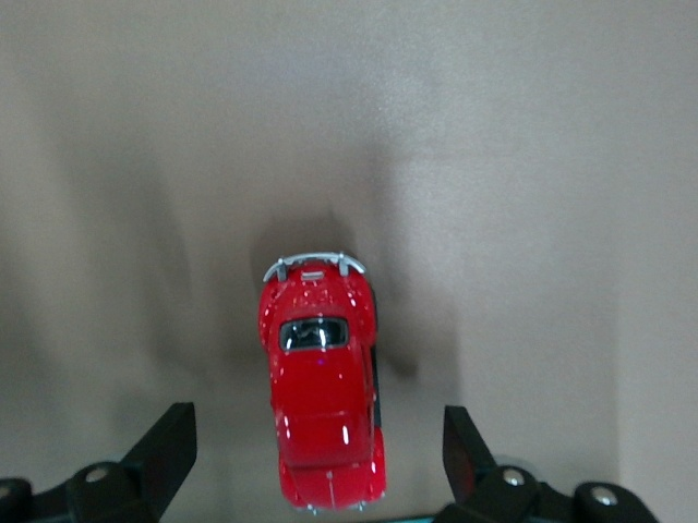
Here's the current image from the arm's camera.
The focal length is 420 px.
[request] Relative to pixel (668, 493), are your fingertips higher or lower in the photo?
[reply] Higher.
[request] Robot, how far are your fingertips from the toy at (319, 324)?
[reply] 4.0 centimeters.
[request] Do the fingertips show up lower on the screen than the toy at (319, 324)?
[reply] Yes.
